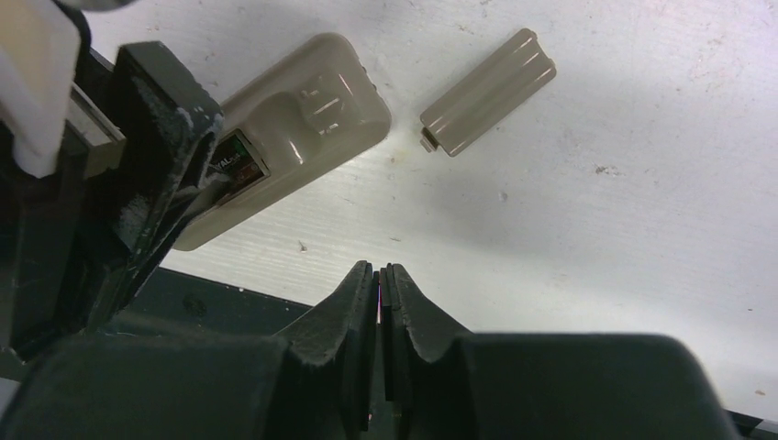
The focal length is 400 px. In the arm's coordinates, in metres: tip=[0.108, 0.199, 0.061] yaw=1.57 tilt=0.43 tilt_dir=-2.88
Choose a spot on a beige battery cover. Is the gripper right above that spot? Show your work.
Beige battery cover: at (306, 116)
Where the gripper would land: (392, 207)
Error right in the picture ≈ -0.034 m
Error up in the picture ≈ 0.049 m
Picture right, in the arm's axes = (cos(yaw), sin(yaw)) = (cos(1.57), sin(1.57)) = (0.001, 1.000)
Picture up, in the arm's axes = (-sin(yaw), cos(yaw)) = (-1.000, 0.001)
Move = error right · picture right + error up · picture up = -0.034 · (0.001, 1.000) + 0.049 · (-1.000, 0.001) = (-0.049, -0.034) m
New position = tip + move = (0.108, 0.199) + (-0.049, -0.034) = (0.059, 0.165) m
Distance to move = √((-0.049)² + (-0.034)²) = 0.060 m
Lined up (within 0.02 m)? 0.060 ≥ 0.02, so no
